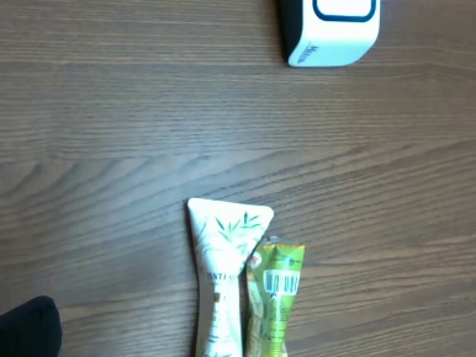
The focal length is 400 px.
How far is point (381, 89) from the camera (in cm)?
47.5
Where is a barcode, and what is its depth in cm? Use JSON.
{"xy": [281, 281], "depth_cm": 33.1}
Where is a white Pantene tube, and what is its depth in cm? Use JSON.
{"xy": [229, 225], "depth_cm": 35.5}
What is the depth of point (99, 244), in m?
0.345
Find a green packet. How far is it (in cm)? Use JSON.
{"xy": [276, 257], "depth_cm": 33.6}
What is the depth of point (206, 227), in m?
0.357
